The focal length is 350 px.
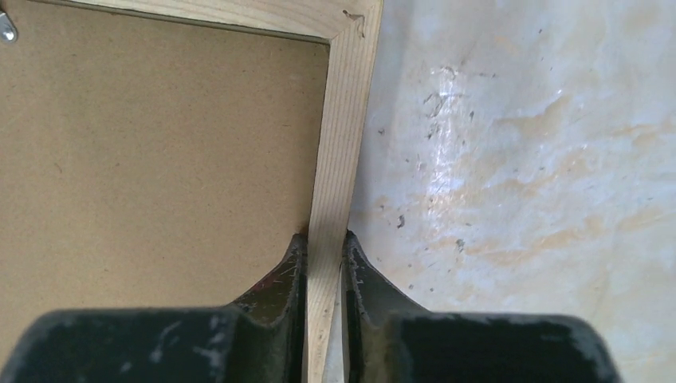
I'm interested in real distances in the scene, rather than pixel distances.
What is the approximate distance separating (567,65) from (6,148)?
232mm

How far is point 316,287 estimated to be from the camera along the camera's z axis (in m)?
0.16

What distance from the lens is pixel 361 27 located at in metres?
0.12

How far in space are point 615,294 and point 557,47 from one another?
0.12m

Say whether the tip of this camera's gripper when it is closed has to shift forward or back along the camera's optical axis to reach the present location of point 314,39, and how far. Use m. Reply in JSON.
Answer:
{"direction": "back", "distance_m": 0.024}

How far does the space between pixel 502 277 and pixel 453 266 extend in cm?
2.4

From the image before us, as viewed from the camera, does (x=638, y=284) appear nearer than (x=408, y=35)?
No

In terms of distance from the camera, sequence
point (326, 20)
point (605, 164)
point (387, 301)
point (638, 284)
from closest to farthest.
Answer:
point (387, 301) < point (326, 20) < point (605, 164) < point (638, 284)

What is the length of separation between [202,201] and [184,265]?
3.7 cm

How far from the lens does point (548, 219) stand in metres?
0.15

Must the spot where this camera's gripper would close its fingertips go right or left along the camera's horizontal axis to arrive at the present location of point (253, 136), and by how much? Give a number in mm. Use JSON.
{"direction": "left", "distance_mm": 31}

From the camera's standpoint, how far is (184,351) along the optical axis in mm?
31

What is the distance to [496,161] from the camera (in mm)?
143

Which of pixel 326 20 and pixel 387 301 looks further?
pixel 326 20

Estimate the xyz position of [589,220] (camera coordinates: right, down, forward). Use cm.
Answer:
(11.0, 1.2, 15.0)

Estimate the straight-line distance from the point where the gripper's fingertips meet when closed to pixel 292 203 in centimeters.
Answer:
2.3

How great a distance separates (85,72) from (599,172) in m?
0.21

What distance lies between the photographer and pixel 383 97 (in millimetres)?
136

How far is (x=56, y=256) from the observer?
0.17 metres

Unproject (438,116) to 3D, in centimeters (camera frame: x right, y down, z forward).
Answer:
(4.0, -3.1, 13.7)

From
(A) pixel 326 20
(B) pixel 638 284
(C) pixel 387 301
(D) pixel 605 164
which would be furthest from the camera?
(B) pixel 638 284

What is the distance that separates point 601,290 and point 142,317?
19.7 cm

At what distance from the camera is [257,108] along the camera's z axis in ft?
0.45

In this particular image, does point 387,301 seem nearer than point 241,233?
Yes

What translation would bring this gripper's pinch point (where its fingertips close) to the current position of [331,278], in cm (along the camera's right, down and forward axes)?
(0.1, 1.8, 0.9)

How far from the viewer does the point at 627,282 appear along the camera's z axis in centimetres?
16.0

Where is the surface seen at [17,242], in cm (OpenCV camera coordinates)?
(-15.6, 2.4, 16.5)
